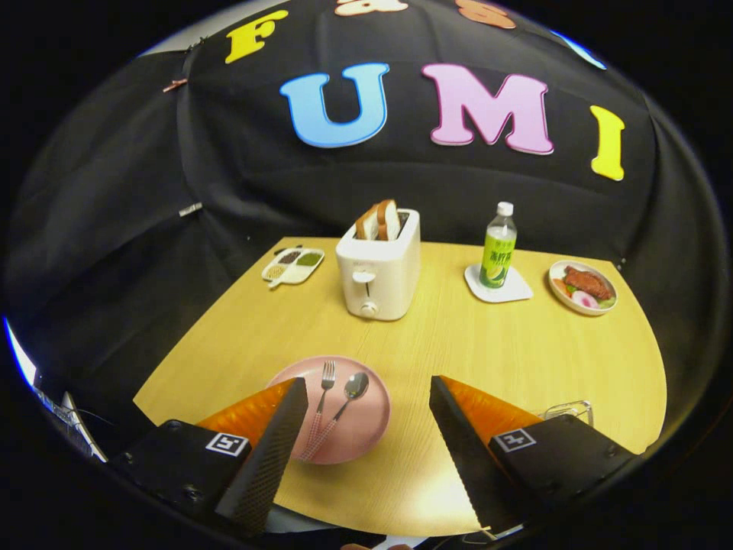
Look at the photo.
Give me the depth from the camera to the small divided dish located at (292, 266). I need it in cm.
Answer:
70.6cm
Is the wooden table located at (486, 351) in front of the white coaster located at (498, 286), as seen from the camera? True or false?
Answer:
true
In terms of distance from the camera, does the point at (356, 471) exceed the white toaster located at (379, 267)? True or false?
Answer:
false
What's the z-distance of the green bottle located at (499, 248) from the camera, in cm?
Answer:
43.7cm
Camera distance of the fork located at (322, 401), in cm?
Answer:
33.6cm
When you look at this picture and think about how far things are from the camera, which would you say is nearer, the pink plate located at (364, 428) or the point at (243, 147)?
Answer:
the pink plate located at (364, 428)
